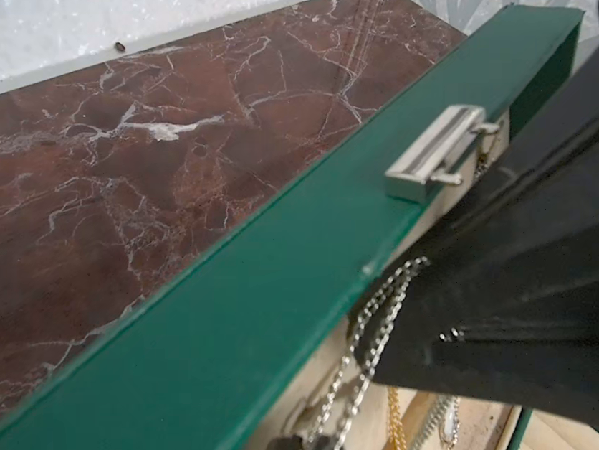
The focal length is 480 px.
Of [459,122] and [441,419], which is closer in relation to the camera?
[459,122]

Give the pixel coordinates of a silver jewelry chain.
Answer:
(344, 425)

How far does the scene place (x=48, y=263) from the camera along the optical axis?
0.302 metres

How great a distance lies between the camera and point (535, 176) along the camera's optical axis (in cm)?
8.7

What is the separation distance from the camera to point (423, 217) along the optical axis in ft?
0.296

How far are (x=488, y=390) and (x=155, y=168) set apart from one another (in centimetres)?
31.3

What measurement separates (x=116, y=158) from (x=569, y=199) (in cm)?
34.5

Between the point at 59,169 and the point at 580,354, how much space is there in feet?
1.127

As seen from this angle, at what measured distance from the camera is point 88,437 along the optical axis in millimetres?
63

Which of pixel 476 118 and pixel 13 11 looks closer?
pixel 476 118

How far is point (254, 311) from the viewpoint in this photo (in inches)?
2.96

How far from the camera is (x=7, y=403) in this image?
0.251 metres

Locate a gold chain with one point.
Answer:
(395, 426)

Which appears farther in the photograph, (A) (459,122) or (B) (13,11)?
(B) (13,11)

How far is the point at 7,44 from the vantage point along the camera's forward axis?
404mm

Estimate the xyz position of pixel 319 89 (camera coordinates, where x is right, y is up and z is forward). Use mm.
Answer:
(21, 129, 478)

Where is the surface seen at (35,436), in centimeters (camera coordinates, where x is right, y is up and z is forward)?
(-3.3, -2.5, 6.3)

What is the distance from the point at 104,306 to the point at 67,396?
242mm

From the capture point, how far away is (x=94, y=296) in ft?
0.969
